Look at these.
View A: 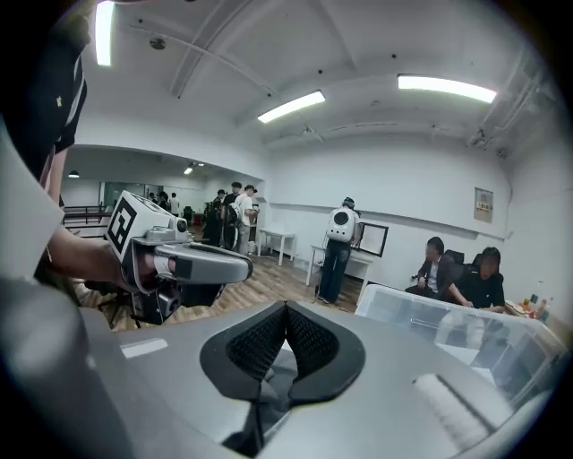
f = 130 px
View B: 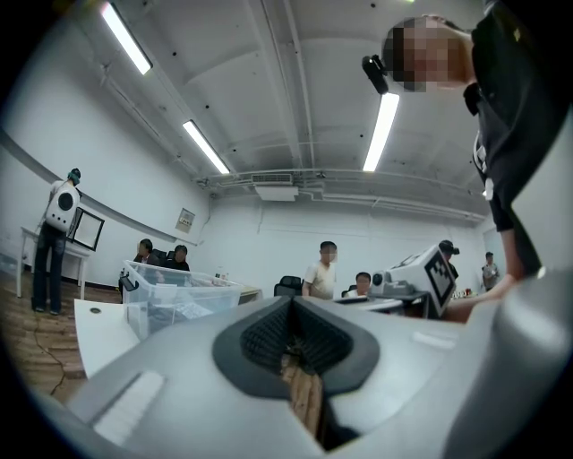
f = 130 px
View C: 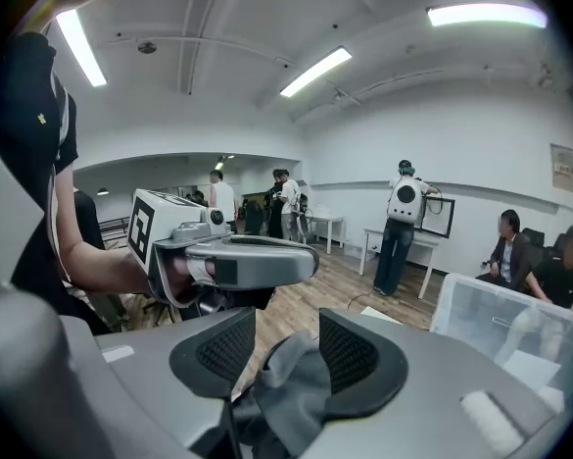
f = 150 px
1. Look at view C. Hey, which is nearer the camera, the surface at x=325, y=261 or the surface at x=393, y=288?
the surface at x=393, y=288
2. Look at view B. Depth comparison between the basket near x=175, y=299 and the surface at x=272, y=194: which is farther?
the surface at x=272, y=194
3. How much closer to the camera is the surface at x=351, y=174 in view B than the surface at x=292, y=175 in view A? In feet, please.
1.8 ft
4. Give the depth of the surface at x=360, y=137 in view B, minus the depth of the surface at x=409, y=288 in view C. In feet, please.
1.5 ft
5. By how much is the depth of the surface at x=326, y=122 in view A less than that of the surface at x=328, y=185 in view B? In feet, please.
3.0 ft
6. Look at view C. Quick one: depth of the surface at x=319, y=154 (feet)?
11.1 ft
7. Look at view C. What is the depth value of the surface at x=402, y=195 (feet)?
4.2 ft
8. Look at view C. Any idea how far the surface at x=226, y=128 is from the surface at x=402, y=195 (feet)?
10.5 ft
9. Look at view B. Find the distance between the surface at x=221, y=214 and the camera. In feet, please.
12.1 ft
